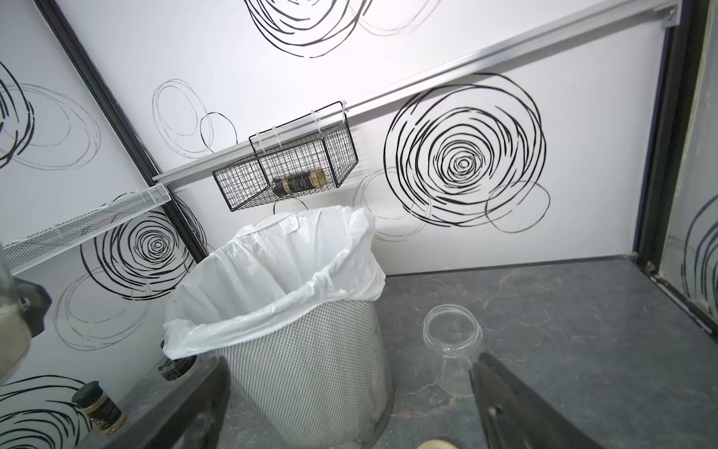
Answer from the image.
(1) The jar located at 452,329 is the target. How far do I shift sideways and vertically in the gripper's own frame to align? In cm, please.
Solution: right: 15.8 centimeters, then down: 23.2 centimeters
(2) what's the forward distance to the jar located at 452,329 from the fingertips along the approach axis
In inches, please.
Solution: ~8.9 inches
